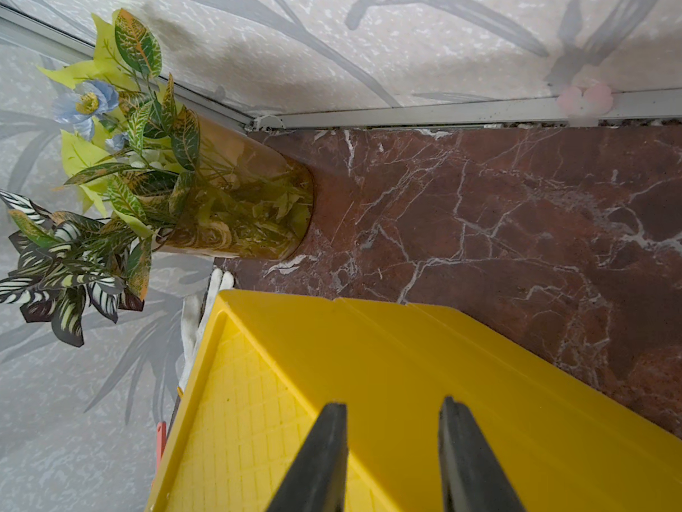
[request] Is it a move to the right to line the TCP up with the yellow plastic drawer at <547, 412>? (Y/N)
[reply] Y
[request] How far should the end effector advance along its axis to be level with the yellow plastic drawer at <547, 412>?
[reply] 0.065 metres
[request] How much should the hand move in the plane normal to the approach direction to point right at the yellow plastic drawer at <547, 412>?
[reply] right: 0.078 metres, down: 0.086 metres
